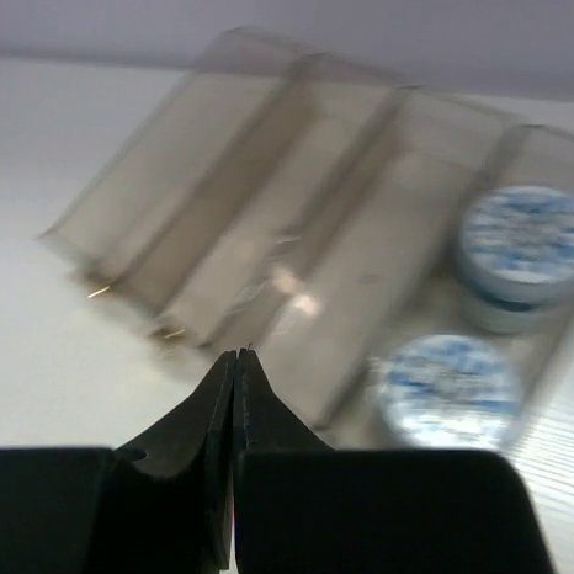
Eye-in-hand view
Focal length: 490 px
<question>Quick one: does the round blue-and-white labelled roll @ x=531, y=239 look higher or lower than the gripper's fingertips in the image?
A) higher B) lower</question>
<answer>A</answer>
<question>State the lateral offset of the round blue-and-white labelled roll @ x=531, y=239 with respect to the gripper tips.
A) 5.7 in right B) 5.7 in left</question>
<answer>A</answer>
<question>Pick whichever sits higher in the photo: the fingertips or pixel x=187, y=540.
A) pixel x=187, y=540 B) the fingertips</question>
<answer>B</answer>
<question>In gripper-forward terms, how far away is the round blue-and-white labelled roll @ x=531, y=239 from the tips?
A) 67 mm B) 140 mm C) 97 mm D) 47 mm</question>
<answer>C</answer>
